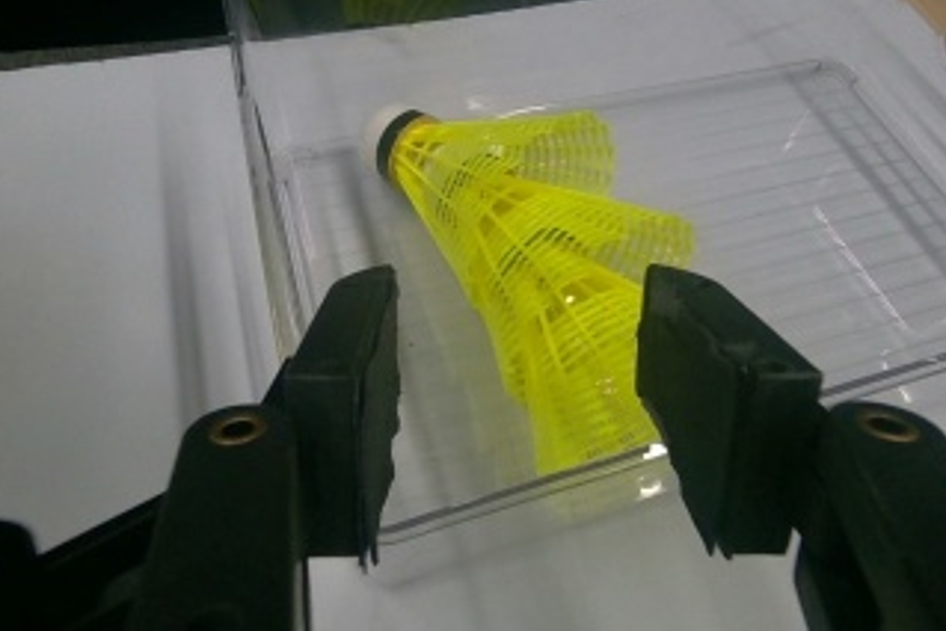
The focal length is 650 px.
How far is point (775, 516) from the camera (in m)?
0.075
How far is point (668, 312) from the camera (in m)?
0.089
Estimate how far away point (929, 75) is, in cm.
29.5
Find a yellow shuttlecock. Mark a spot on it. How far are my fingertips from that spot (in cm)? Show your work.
Where the fingertips would meet: at (515, 313), depth ≈ 11.2 cm
Yellow shuttlecock: at (535, 262), depth ≈ 16.3 cm
Ahead = object depth - fingertip depth = 16.3 - 11.2 = 5.1 cm
Right of the fingertips ≈ 0.9 cm
Down from the fingertips ≈ -1.0 cm
Distance = √(ahead² + right² + down²) = √(5.1² + 0.9² + (-1.0)²) = 5.3 cm
